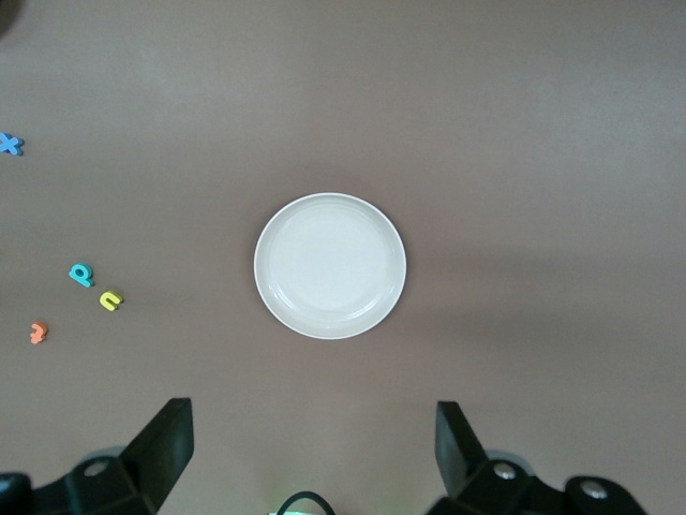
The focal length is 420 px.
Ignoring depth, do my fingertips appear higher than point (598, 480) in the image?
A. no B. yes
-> B
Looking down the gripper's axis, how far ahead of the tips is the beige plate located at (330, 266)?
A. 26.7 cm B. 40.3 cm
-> B
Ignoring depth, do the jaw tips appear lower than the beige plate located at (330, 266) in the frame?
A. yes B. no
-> A
